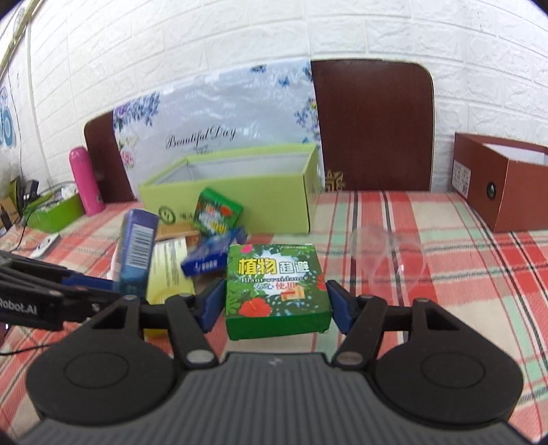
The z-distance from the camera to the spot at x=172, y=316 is 7.6cm.
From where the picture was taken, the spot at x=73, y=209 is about 55.3cm away.
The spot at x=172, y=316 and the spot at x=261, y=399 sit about 4.6cm from each other.
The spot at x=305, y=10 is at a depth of 33.1cm.
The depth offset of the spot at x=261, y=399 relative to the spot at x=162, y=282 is -20.4cm.
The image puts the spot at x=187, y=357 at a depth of 5.6cm.
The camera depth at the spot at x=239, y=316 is 11.0cm.
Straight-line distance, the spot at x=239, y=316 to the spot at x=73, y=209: 71.5cm.
